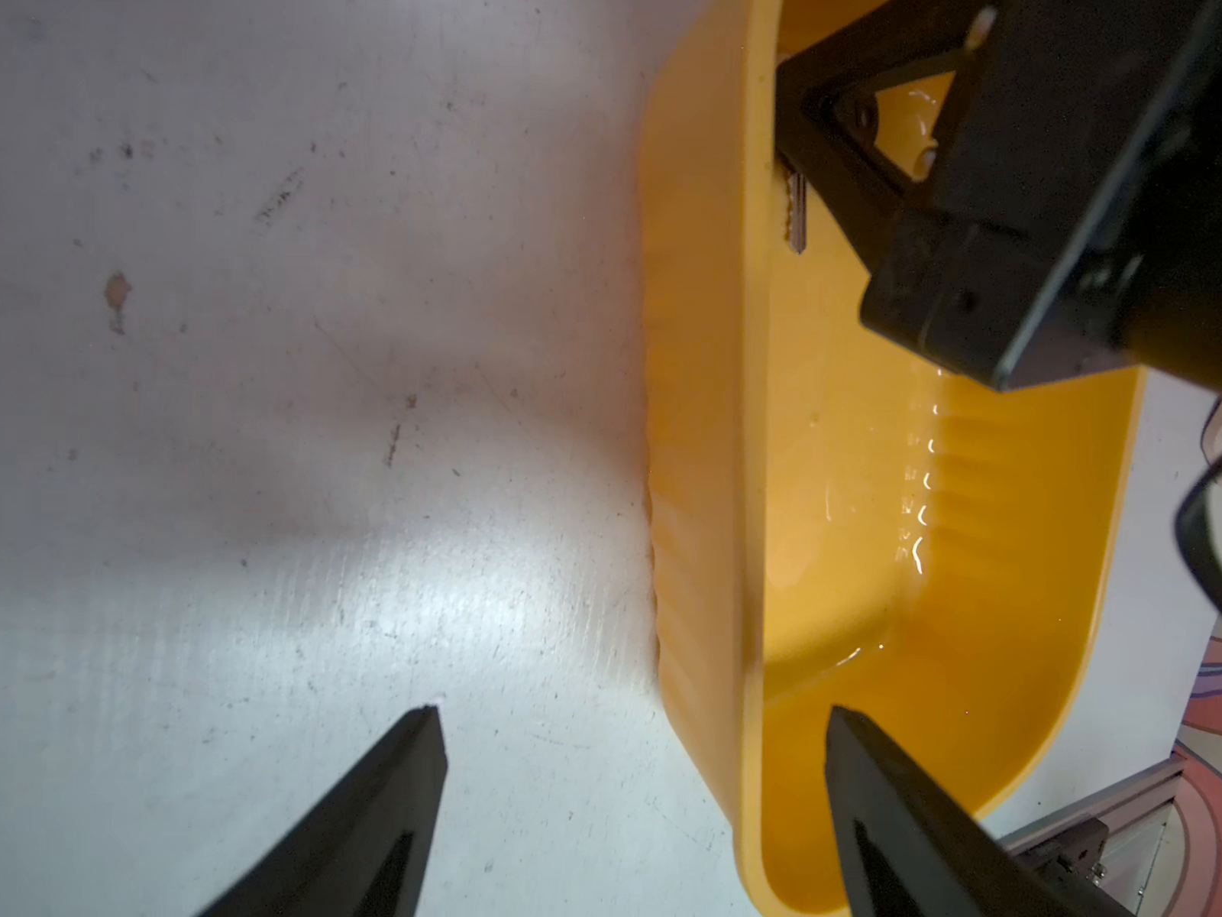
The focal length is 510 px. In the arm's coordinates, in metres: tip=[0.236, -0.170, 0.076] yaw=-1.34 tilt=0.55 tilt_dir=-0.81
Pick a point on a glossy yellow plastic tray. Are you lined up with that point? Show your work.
Glossy yellow plastic tray: pixel (884, 510)
Where the gripper would land: (526, 591)
Error right in the image ≈ 0.154 m
Error up in the image ≈ 0.002 m
Image right, in the arm's axes = (cos(yaw), sin(yaw)) = (cos(-1.34), sin(-1.34)) = (0.229, -0.973)
Image up, in the arm's axes = (-sin(yaw), cos(yaw)) = (0.973, 0.229)
Move = error right × image right + error up × image up = 0.154 × (0.229, -0.973) + 0.002 × (0.973, 0.229) = (0.037, -0.149) m
Target = tip + move = (0.236, -0.170) + (0.037, -0.149) = (0.273, -0.319) m
Distance to move = √(0.037² + (-0.149)²) = 0.154 m
Lined up (within 0.02 m)? 0.154 ≥ 0.02, so no
